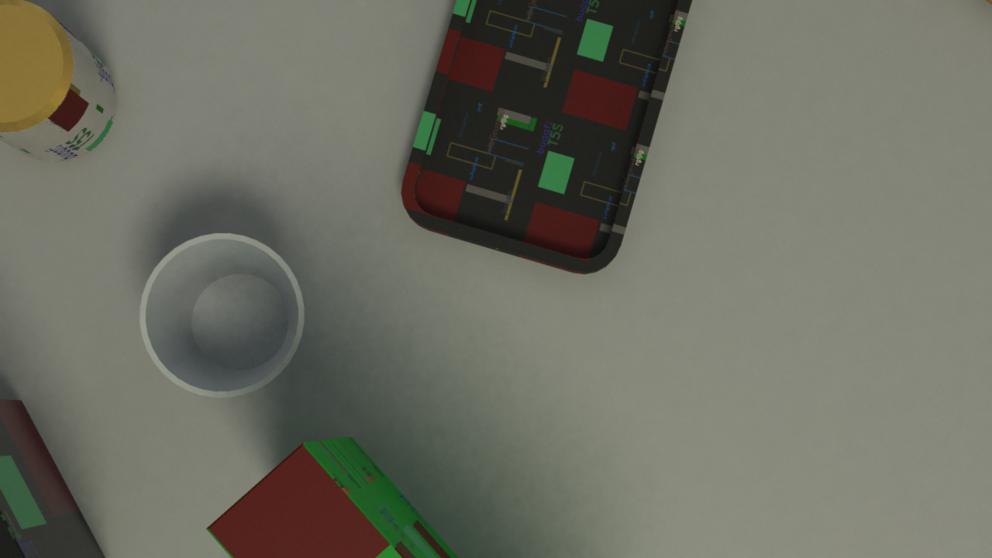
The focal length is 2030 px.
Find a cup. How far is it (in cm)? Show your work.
Pixel: (222, 315)
Opposite edges: (222, 233), (222, 397)
Span in pixels = 397 - 233 = 164 px
Real span ≈ 8.2 cm
Depth = focal length * real span / span in pixels = 2030 * 8.2 / 164 = 101.5 cm
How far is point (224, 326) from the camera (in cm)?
109.1
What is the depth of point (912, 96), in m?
1.104
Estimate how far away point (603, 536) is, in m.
1.087
